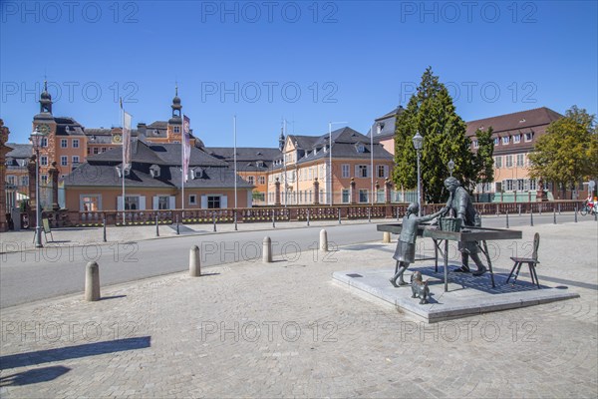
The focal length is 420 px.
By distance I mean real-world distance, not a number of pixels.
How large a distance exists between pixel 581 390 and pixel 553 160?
5285 centimetres

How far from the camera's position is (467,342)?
19.1 ft

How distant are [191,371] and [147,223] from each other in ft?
86.7

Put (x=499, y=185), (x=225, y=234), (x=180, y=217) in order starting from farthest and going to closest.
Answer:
(x=499, y=185) > (x=180, y=217) > (x=225, y=234)

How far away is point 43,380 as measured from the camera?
482cm

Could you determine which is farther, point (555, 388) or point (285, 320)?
point (285, 320)

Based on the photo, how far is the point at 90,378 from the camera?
485 centimetres

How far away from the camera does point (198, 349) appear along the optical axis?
5672 millimetres

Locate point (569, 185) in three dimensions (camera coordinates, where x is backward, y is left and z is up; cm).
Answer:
(-5238, -3382, 181)

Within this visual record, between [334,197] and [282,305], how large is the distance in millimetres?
48773

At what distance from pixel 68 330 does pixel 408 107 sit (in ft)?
139

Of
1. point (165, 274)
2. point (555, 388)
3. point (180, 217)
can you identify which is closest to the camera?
point (555, 388)

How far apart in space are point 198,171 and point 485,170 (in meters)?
33.3

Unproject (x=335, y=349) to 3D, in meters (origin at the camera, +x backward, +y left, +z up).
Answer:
(-5.58, -0.48, -2.00)

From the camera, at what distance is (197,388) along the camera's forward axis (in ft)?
15.0

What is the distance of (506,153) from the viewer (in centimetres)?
6300

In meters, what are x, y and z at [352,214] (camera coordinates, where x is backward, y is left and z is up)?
(-34.56, -4.40, -1.27)

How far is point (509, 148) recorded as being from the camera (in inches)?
2472

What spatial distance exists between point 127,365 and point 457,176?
37649mm

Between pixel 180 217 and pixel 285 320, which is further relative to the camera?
pixel 180 217

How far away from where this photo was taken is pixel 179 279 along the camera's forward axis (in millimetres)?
10391

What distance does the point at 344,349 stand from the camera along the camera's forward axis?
18.3 ft
